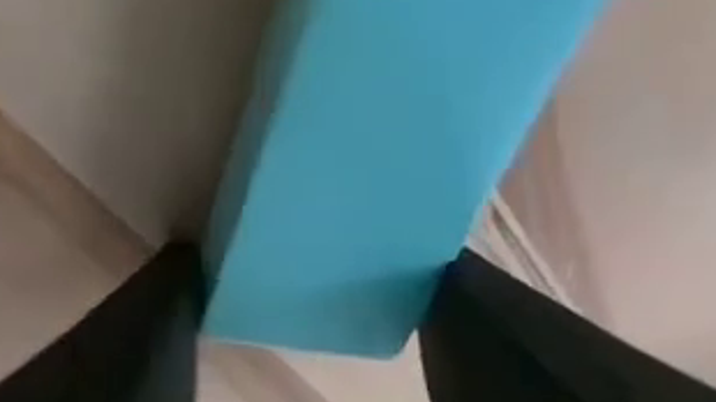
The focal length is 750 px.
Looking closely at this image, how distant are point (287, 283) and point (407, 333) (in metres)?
0.018

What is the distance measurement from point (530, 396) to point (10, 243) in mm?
62

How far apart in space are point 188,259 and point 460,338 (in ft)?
0.115

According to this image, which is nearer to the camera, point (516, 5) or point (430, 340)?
point (516, 5)

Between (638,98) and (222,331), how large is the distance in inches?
2.32

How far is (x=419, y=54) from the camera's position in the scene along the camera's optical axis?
77 mm

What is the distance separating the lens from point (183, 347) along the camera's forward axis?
0.289 feet

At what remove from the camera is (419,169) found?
0.280 ft

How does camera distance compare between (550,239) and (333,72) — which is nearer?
(333,72)

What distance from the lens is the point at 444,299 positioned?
0.095 metres

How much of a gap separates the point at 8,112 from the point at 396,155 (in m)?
0.043

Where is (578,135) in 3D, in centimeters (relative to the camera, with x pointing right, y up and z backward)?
(2.7, 0.8, -9.9)

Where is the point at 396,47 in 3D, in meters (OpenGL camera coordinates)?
(0.004, 0.015, -0.076)

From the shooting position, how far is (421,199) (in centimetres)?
8.8

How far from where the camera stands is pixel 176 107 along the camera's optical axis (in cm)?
8.3

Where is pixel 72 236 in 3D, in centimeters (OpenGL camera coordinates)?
(-3.6, -0.5, -9.1)

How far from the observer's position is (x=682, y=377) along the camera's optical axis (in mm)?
72

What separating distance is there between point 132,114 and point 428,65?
3.3 centimetres

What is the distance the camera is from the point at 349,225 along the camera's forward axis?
8.8cm

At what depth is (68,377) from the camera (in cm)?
6.4
